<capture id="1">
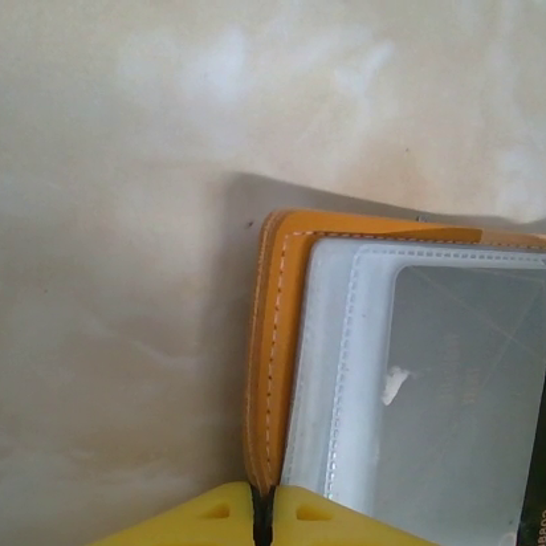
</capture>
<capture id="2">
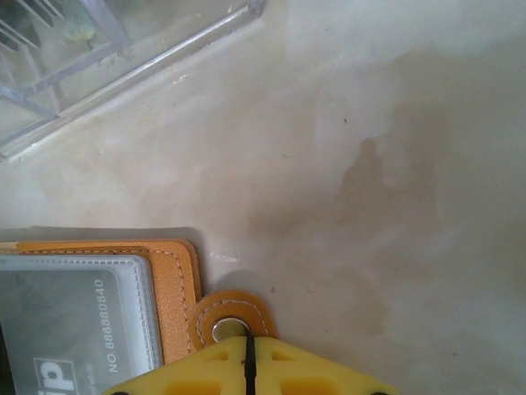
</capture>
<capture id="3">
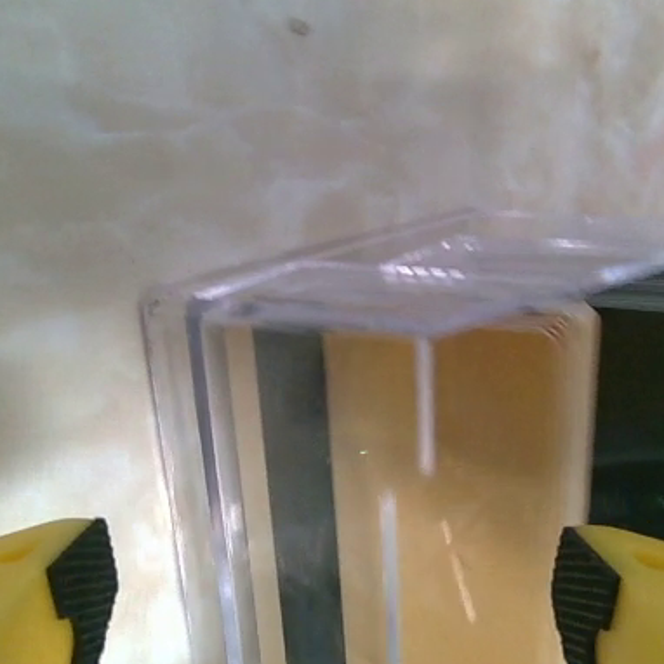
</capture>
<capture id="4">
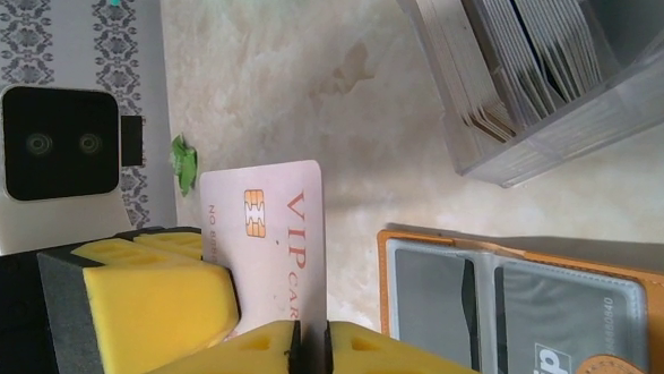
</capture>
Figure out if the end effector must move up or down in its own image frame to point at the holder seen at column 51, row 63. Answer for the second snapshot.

Up

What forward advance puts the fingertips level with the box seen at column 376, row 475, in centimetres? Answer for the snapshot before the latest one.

~2.2 cm

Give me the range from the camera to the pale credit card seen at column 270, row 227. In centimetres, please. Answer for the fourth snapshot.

~10.0 cm

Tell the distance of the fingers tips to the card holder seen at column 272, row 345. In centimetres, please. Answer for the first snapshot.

~3.1 cm

